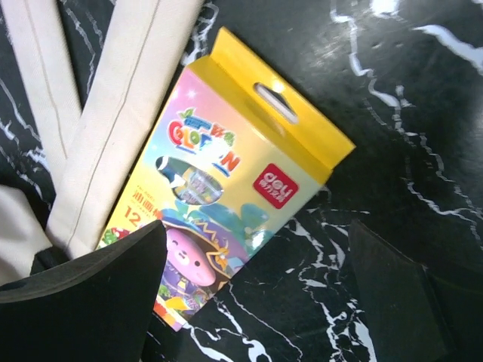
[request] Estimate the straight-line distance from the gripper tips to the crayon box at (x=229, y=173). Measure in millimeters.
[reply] 32 mm
